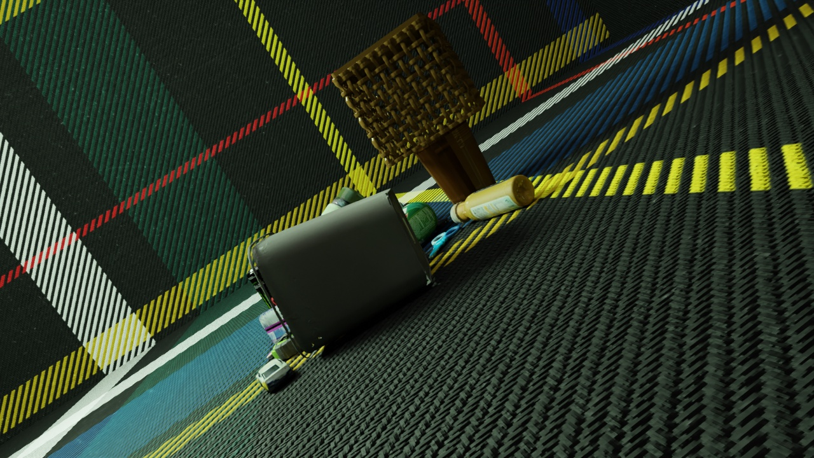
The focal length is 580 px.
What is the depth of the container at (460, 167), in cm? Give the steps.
Edges: (441, 137), (472, 193)
Real span ≈ 13.8 cm
Span in pixels = sqrt((472 - 441)^2 + (193 - 137)^2) = 64 px
Depth = focal length * real span / span in pixels = 580 * 13.8 / 64 = 125.1 cm
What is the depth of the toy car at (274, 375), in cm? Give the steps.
Edges: (261, 386), (287, 363)
Real span ≈ 5.2 cm
Span in pixels = sqrt((287 - 261)^2 + (386 - 363)^2) = 35 px
Depth = focal length * real span / span in pixels = 580 * 5.2 / 35 = 86.2 cm
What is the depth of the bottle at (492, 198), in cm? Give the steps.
Edges: (450, 215), (533, 186)
Real span ≈ 15.7 cm
Span in pixels = sqrt((533 - 450)^2 + (215 - 186)^2) = 88 px
Depth = focal length * real span / span in pixels = 580 * 15.7 / 88 = 103.5 cm
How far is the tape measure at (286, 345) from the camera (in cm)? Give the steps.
Edges: (268, 357), (295, 343)
Real span ≈ 5.3 cm
Span in pixels = sqrt((295 - 268)^2 + (357 - 343)^2) = 30 px
Depth = focal length * real span / span in pixels = 580 * 5.3 / 30 = 102.5 cm
